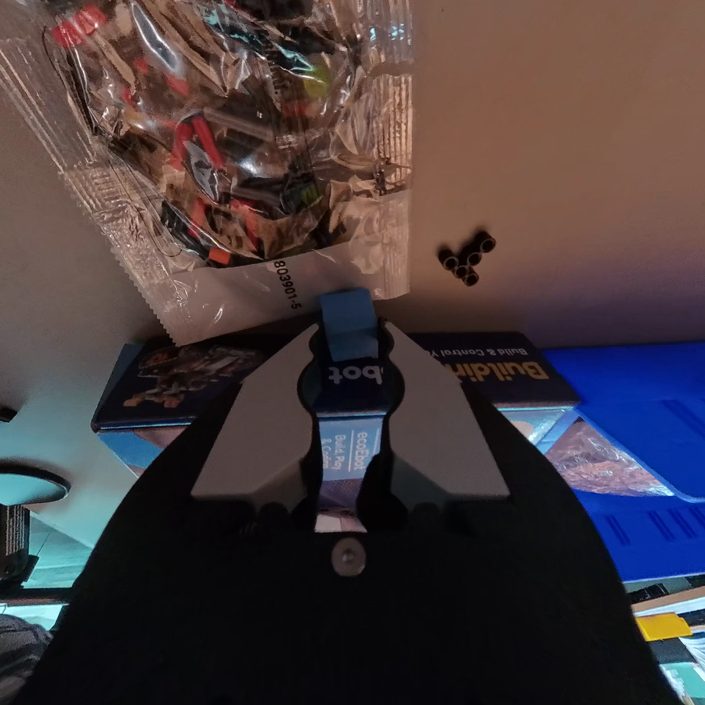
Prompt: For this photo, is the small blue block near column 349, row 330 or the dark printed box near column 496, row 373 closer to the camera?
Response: The small blue block

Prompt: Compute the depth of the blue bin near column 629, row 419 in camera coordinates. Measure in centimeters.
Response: 14.8 centimeters

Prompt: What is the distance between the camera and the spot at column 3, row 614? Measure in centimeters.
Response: 25.2 centimeters

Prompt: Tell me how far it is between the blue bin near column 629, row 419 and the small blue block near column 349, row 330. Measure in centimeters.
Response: 14.8 centimeters

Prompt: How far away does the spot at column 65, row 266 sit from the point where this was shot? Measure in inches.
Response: 5.4 inches

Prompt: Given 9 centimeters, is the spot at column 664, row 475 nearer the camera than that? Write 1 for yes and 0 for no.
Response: 0

